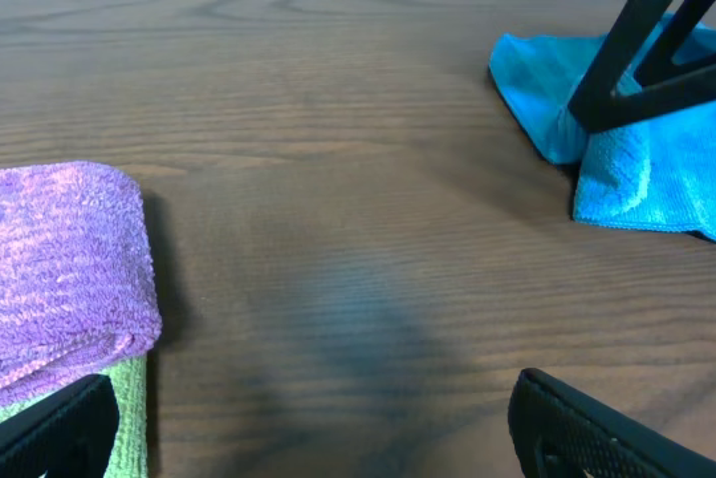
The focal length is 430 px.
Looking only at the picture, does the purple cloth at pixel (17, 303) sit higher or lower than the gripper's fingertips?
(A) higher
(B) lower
(A)
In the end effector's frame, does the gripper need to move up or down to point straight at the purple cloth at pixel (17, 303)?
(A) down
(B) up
(A)
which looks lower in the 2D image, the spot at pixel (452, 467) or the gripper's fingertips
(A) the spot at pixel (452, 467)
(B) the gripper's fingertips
(A)
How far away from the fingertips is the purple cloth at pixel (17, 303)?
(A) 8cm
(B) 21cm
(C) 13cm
(C)
